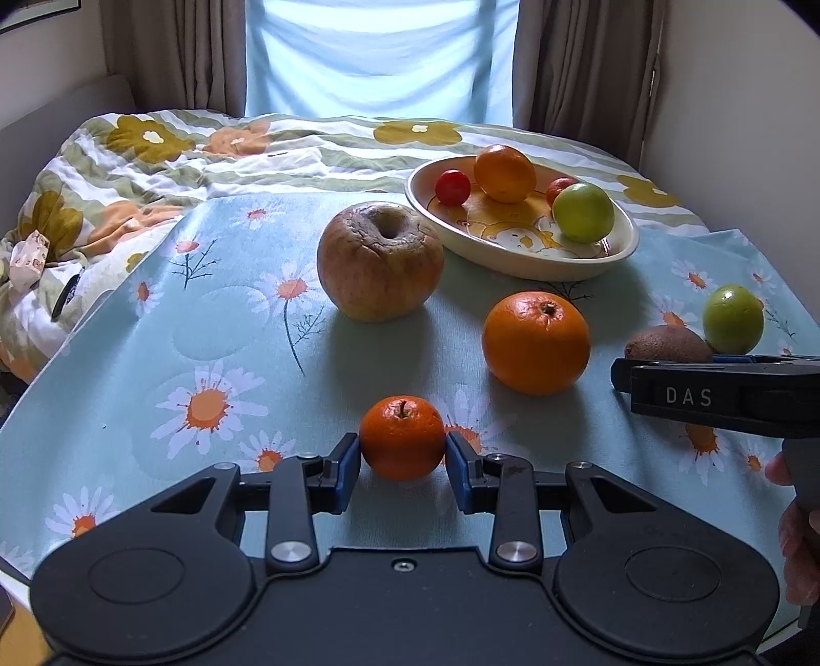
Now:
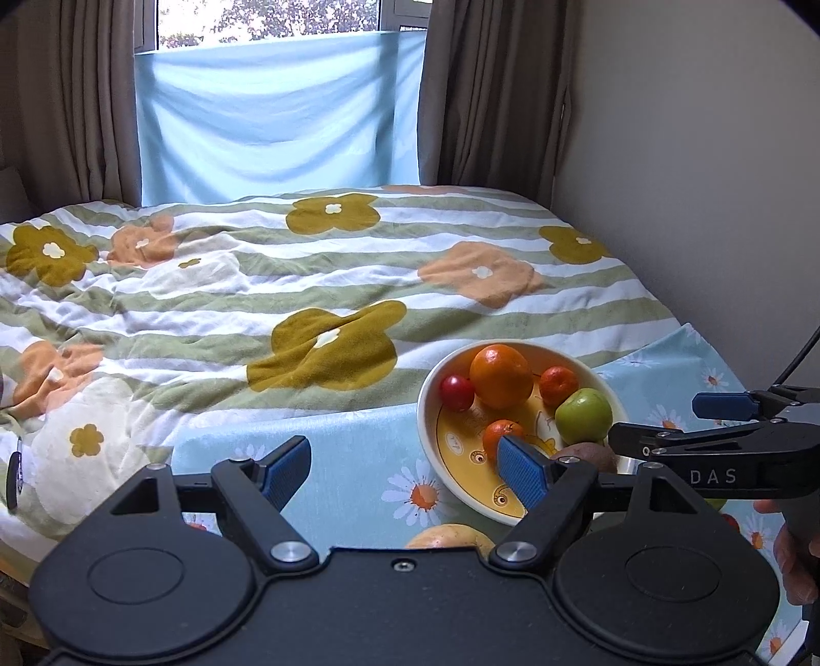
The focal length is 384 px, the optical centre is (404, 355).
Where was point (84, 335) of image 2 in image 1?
[167, 199]
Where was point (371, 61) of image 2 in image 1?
[470, 12]
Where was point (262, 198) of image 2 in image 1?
[356, 117]
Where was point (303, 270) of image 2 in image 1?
[379, 167]
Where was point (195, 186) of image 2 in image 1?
[297, 108]
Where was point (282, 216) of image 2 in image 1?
[370, 129]
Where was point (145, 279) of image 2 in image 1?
[234, 164]
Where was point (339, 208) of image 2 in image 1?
[425, 128]
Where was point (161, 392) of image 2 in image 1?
hidden
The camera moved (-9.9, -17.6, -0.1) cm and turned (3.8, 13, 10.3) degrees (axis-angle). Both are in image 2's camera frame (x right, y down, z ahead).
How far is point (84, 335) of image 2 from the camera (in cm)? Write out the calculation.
In image 1: (167, 199)
Lens distortion: too large to triangulate
Depth ≈ 63.7 cm
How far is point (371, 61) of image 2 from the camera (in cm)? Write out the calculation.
In image 1: (470, 12)
Lens distortion: too large to triangulate
Depth ≈ 110.8 cm
